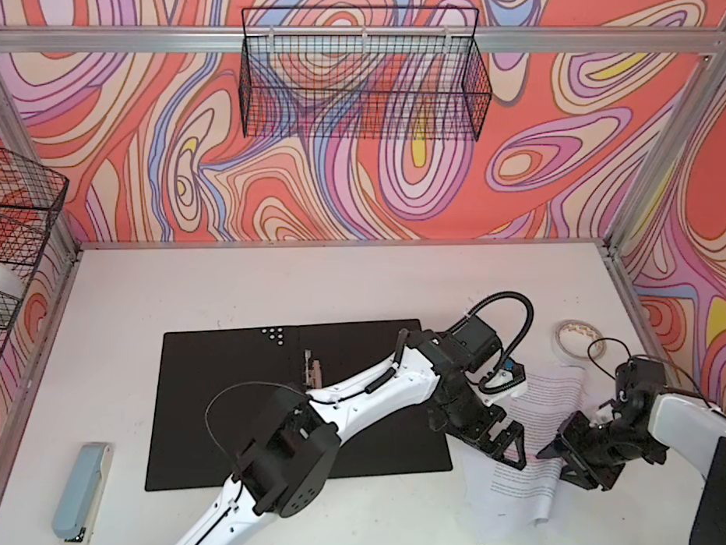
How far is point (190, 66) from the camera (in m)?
0.980
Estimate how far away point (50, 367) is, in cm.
104.3
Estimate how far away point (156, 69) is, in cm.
98.0
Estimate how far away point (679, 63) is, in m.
0.978
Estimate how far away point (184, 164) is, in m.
1.129
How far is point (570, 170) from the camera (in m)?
1.159
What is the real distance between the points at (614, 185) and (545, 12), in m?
0.427
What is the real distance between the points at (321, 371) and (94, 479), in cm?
40.4
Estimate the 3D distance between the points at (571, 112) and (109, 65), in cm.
83.5
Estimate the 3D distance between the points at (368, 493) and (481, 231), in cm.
66.1
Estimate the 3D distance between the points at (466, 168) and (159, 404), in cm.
74.6
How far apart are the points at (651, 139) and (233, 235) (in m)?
0.865
